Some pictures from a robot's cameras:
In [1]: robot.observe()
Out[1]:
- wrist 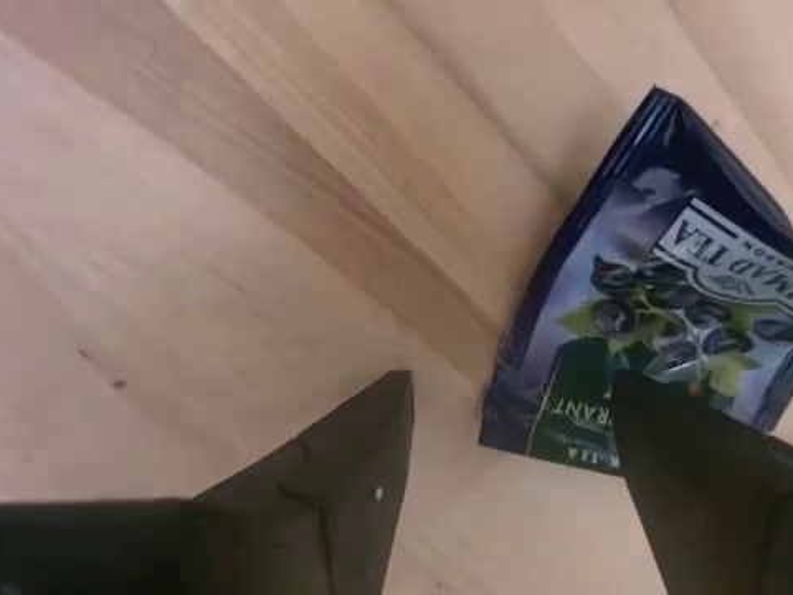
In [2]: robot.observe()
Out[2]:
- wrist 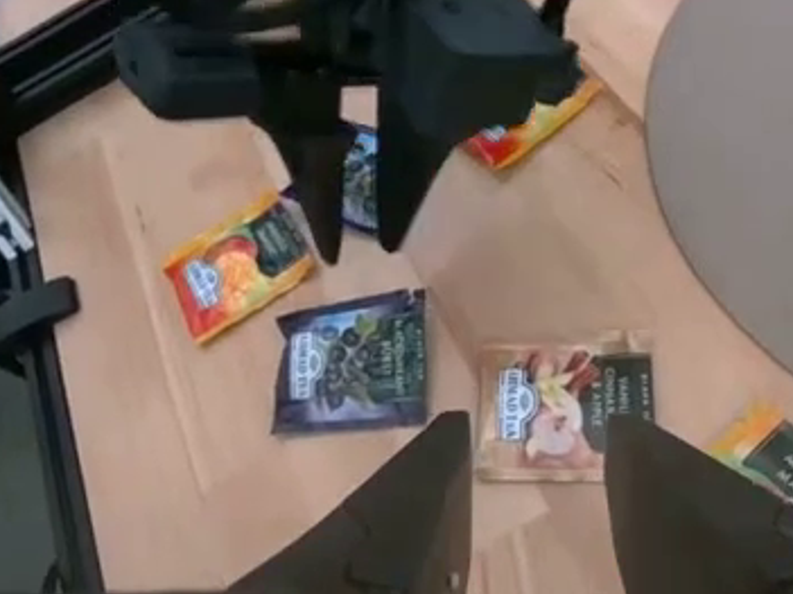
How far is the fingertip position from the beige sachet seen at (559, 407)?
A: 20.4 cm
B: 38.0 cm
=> A: 20.4 cm
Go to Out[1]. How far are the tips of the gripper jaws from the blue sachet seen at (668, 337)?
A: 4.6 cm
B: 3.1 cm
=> B: 3.1 cm
